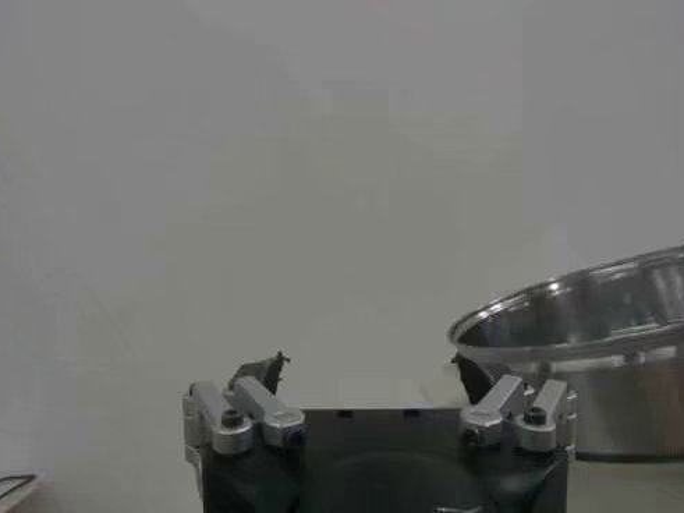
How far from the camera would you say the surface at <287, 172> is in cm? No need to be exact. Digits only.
58
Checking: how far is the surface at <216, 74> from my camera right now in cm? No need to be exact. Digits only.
56
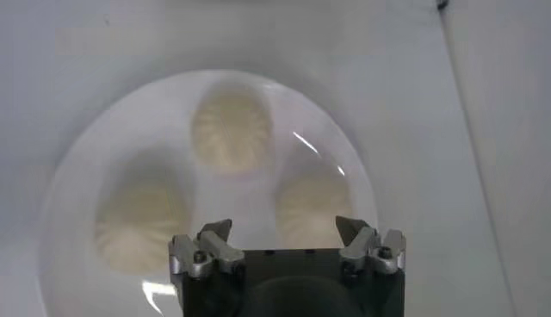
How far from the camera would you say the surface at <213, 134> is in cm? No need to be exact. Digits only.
27
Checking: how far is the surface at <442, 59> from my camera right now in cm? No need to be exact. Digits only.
38
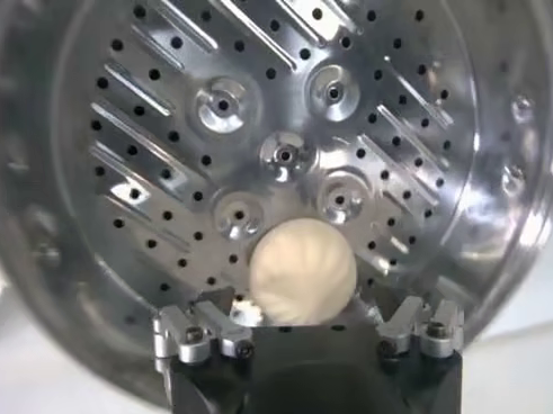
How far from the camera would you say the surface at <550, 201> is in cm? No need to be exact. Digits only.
21
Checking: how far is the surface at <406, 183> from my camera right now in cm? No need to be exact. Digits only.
27
